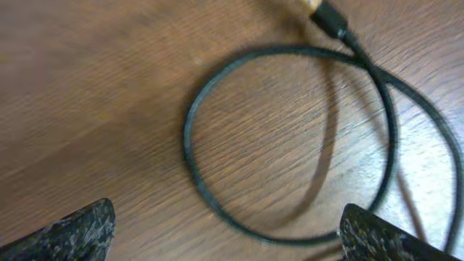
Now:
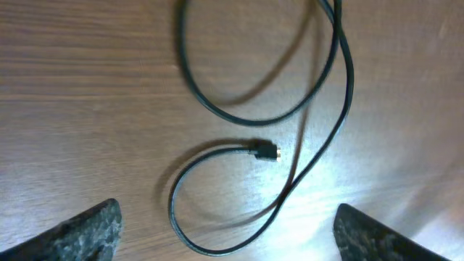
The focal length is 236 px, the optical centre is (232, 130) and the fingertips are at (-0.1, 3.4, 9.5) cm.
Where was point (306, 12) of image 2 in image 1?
[323, 74]
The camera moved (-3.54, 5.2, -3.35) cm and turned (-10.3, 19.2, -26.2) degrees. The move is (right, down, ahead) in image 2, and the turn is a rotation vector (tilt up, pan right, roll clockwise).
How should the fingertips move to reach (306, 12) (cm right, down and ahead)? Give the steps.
Same point in image 1: (323, 74)
Lens distortion: small
Corrected for the turn = (323, 74) rotated by (10.3, -19.2, 26.2) degrees = (268, 63)
Shift in y = 63 - 12 = 51 px
Pixels from centre = 63 - 130 = -67 px
Depth = (focal length · move down - pixels from centre · move ahead) / shift = (236 · 5.2 - (-67) · (-3.35)) / 51 = (1227.2 - 224.45) / 51 = 1002.75 / 51 = 19.7 cm
Right of the camera = (x - centre x) · depth / focal length = (306 - 232) · 19.7 / 236 = 6.2 cm
Down from the camera = (y - centre y) · depth / focal length = (12 - 130) · 19.7 / 236 = -9.8 cm
From the fingertips = (right, down, depth) - fingertips = (6.2, -9.8, 19.7) - (-0.1, 3.4, 9.5) = (6.3, -13.2, 10.2) cm
Between the fingers? no
